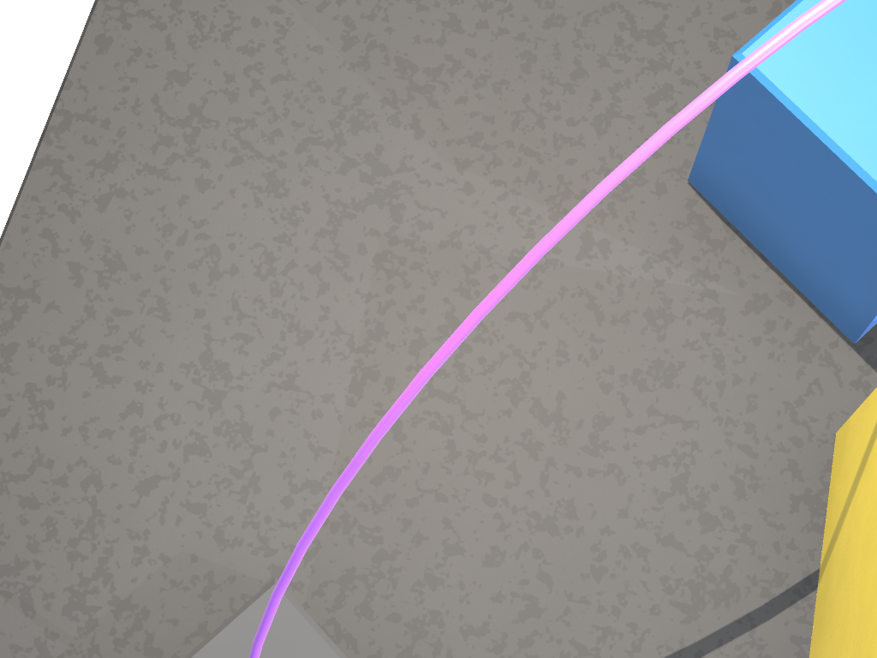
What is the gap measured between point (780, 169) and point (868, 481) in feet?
0.364

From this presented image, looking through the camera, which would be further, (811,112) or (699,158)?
(699,158)

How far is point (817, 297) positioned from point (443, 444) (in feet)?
0.491

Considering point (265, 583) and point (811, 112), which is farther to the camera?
point (265, 583)

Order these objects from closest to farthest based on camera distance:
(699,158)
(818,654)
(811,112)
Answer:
(811,112), (818,654), (699,158)

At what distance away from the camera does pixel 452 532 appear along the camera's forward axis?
650 mm

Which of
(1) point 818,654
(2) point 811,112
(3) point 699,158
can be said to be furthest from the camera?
(3) point 699,158

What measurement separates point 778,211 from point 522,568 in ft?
0.518

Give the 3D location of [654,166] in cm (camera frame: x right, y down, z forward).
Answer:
(8.4, -6.3, 69.2)

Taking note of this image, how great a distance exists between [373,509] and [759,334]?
0.159 meters

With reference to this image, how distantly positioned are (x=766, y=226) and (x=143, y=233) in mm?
235

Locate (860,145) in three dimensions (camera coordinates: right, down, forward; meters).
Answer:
(0.135, -0.059, 0.572)

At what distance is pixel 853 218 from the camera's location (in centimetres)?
59.6

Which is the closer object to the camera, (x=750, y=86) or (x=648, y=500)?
(x=750, y=86)

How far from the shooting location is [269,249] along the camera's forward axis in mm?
682

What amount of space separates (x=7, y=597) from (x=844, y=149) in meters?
0.331

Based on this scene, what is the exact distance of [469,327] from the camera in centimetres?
45.1

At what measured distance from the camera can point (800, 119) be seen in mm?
577

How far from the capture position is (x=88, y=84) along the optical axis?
70.2cm

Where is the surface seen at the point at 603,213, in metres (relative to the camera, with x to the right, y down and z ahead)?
(0.063, -0.044, 0.686)

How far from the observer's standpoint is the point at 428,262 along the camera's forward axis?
26.78 inches

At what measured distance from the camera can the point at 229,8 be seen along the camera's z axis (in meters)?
0.712

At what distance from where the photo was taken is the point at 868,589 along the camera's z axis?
21.95 inches
